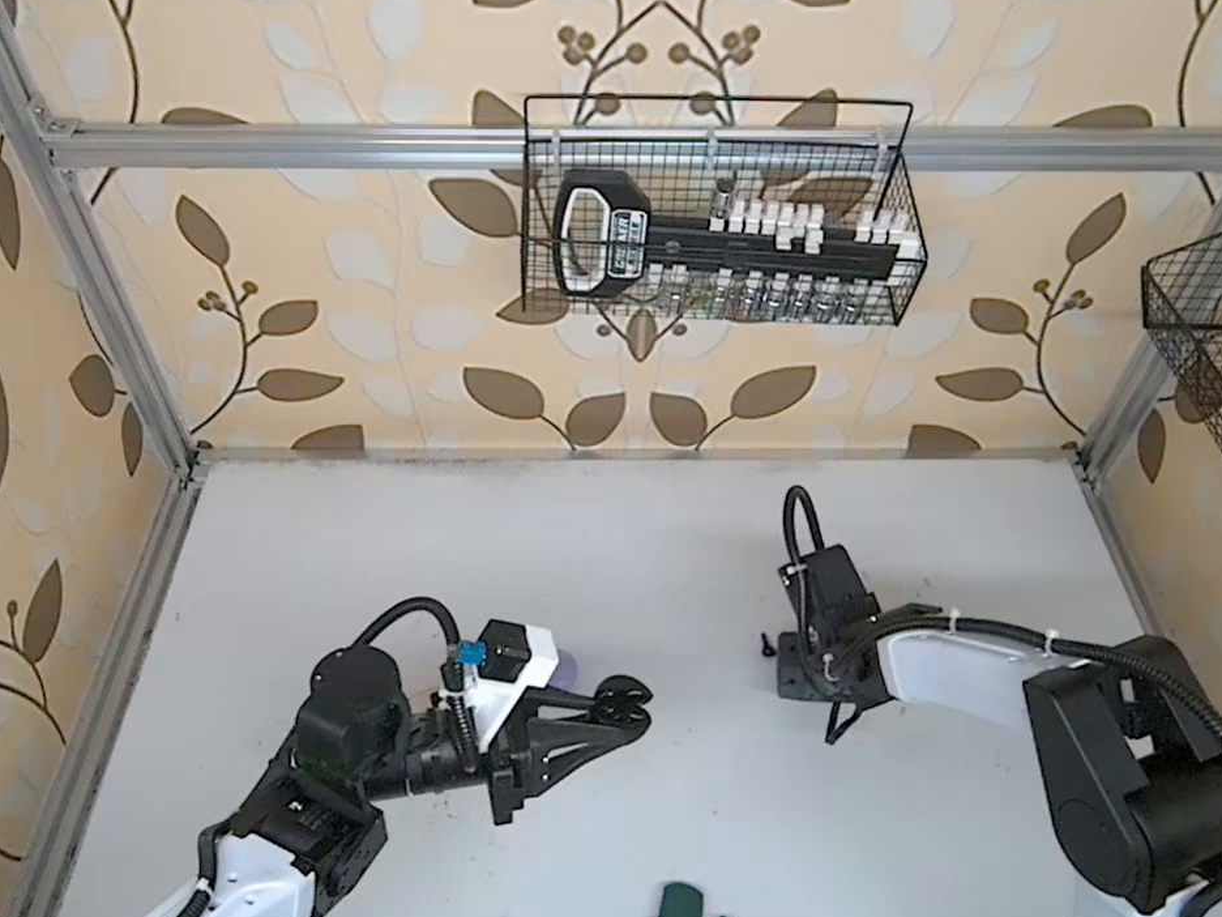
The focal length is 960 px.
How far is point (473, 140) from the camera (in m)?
0.930
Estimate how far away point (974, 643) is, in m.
0.653
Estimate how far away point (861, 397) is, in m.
1.195
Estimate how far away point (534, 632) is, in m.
0.630
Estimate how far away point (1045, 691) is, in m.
0.542
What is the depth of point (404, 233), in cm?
101.8
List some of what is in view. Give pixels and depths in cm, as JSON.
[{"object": "black socket set holder", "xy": [611, 237], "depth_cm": 84.7}]
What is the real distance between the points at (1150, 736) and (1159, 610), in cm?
65.3
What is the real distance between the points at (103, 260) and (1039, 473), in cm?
112.9
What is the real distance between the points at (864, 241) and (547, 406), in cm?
47.8
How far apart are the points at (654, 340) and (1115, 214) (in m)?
0.498
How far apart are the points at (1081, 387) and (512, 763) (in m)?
0.914
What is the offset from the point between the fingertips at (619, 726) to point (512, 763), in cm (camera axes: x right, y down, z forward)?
-7.4, 1.3, -6.3
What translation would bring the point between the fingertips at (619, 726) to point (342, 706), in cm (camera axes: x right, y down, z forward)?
-17.6, -3.3, -11.1
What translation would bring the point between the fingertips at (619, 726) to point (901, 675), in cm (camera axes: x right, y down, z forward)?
21.0, -3.6, 1.0
